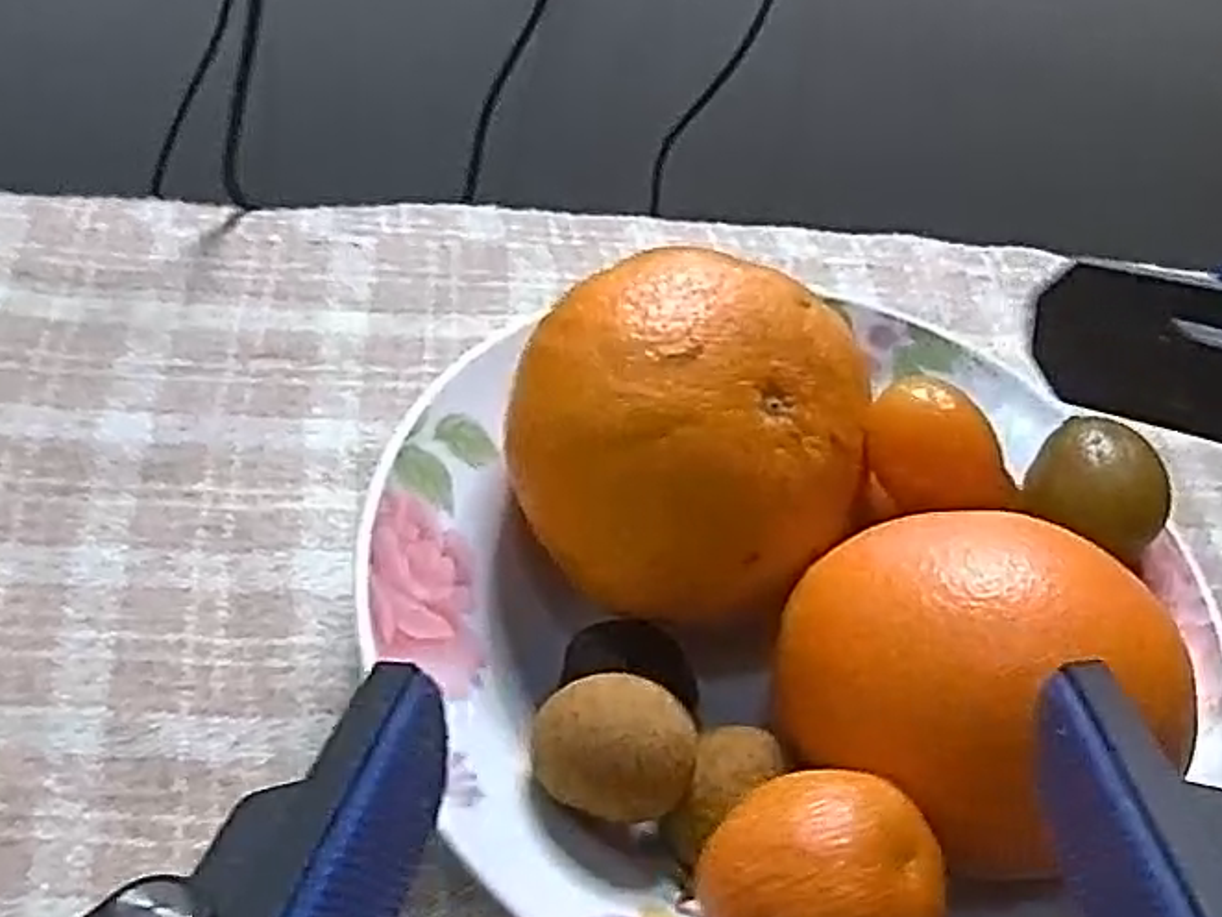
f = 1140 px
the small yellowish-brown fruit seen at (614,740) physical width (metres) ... 0.026
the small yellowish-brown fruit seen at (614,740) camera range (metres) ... 0.171
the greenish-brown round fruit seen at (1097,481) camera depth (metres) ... 0.229
